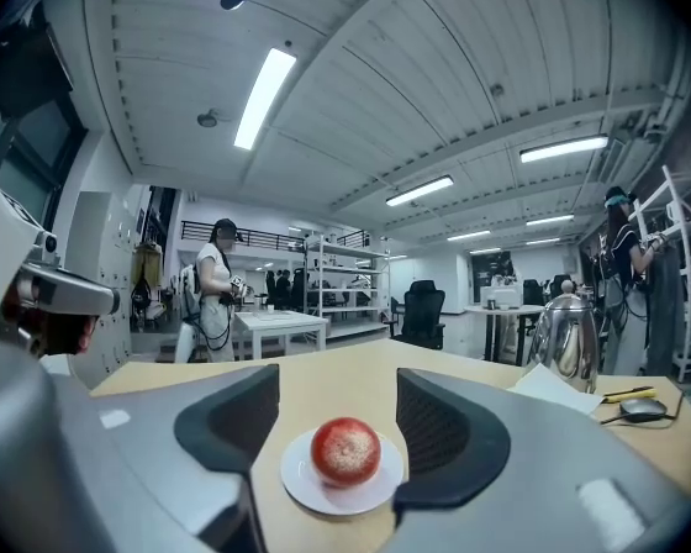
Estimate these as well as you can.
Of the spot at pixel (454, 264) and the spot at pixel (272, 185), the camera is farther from the spot at pixel (454, 264).
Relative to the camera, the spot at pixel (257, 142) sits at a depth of 6.3 ft.
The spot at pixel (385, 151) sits 7.4 ft from the camera.
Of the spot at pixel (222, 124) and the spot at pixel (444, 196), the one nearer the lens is the spot at pixel (222, 124).
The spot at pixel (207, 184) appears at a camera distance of 8.3 ft.
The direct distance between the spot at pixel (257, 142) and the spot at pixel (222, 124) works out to 1.6 ft.
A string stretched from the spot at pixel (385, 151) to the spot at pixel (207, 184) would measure 9.4 ft.
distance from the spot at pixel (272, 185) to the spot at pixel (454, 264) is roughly 15.1 ft
